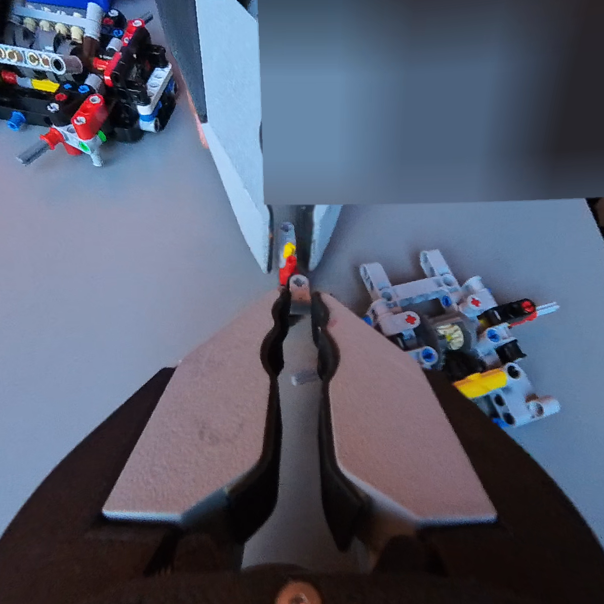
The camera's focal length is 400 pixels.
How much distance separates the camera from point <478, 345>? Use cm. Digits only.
16.8
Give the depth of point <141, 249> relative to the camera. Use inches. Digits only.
7.5
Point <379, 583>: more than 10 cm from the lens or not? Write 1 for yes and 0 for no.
0
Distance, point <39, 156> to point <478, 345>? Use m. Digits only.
0.219
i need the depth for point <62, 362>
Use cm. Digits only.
16.0
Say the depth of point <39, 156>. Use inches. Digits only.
7.6
